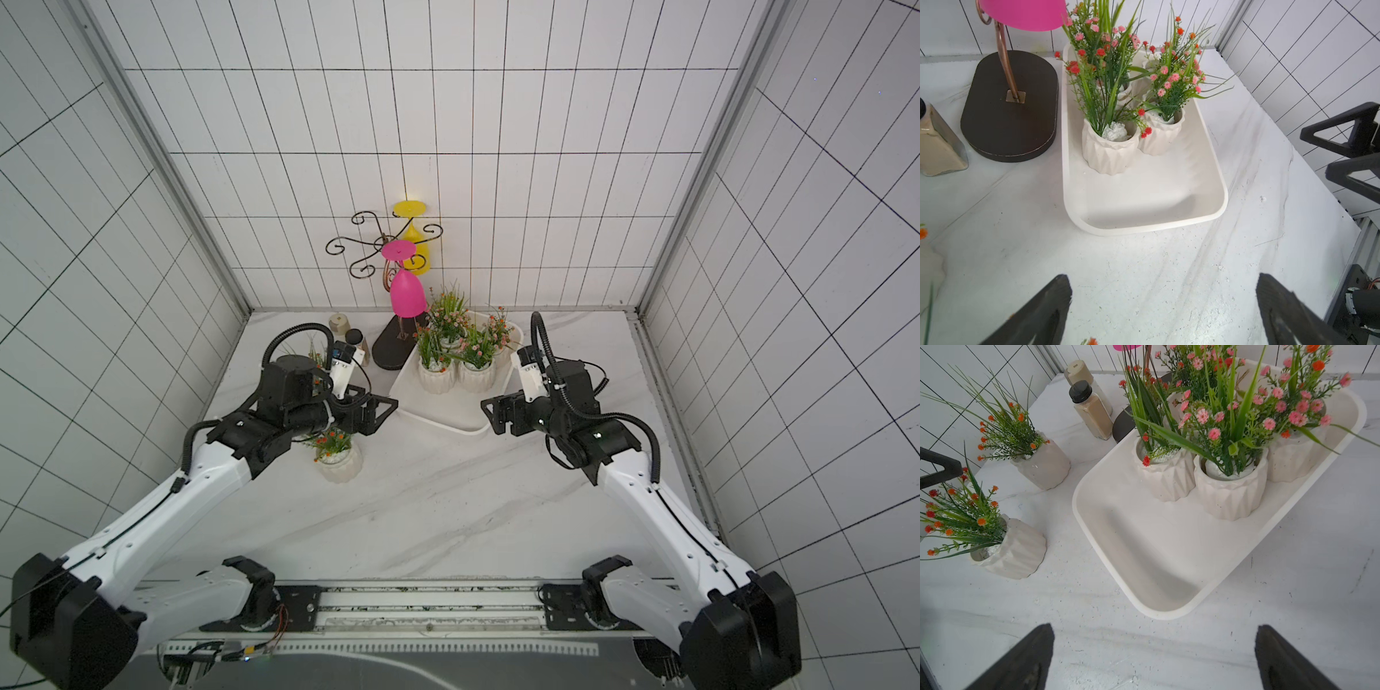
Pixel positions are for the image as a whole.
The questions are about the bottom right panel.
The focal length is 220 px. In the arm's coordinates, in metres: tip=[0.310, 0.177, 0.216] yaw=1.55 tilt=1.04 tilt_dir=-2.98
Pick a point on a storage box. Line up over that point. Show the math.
Storage box: at (1154, 554)
Where the gripper would land: (1204, 649)
Offset right in the image: about -0.060 m
Offset up in the image: about 0.117 m
Image right, in the arm's axes = (cos(yaw), sin(yaw)) = (cos(1.55), sin(1.55)) = (0.021, 1.000)
Image up, in the arm's axes = (-sin(yaw), cos(yaw)) = (-1.000, 0.021)
Move = offset right * image right + offset up * image up = -0.060 * (0.021, 1.000) + 0.117 * (-1.000, 0.021) = (-0.118, -0.058) m
Goal = tip + move = (0.310, 0.177) + (-0.118, -0.058) = (0.192, 0.119) m
Length of the move = sqrt((-0.118)^2 + (-0.058)^2) = 0.131 m
Lined up to begin with (within 0.02 m)? 0.131 >= 0.02, so no
